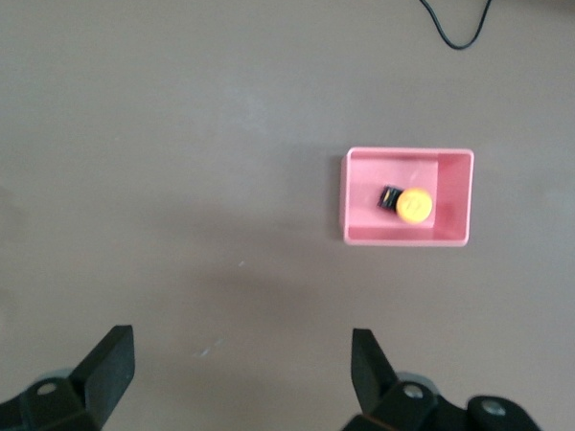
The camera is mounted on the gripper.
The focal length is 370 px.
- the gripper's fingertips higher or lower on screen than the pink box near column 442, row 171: Lower
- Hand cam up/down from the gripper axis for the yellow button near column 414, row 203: Up
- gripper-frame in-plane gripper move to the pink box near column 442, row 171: Right: 23.4 cm; up: 6.3 cm
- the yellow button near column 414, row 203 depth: 40.5 cm
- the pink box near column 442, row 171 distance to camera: 47.5 cm
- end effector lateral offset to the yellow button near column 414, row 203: Right: 17.0 cm
